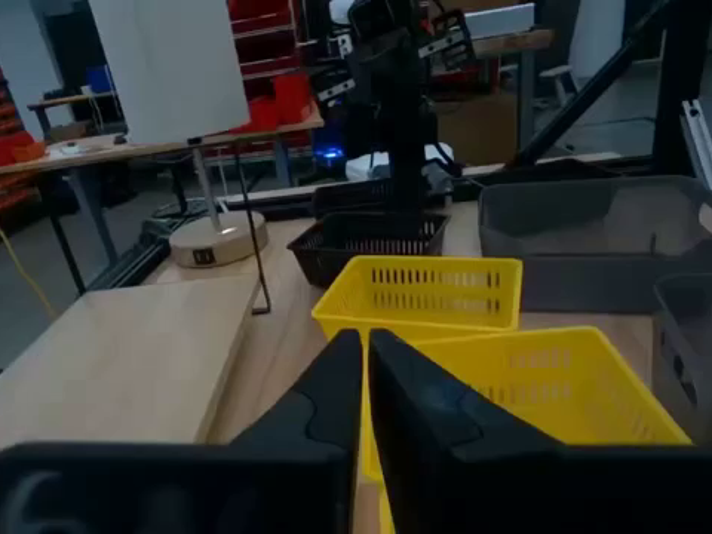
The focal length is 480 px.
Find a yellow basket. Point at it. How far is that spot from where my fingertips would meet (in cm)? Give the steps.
Where the fingertips would meet: pixel (371, 355), depth ≈ 11.0 cm
Yellow basket: pixel (433, 297), depth ≈ 45.1 cm
Ahead = object depth - fingertip depth = 45.1 - 11.0 = 34.1 cm
Right of the fingertips ≈ 9.0 cm
Down from the fingertips ≈ 0.5 cm
Distance = sqrt(ahead^2 + right^2 + down^2) = sqrt(34.1^2 + 9.0^2 + 0.5^2) = 35.3 cm
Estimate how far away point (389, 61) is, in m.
0.515
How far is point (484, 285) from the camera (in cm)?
42.5
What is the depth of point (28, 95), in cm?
414.3
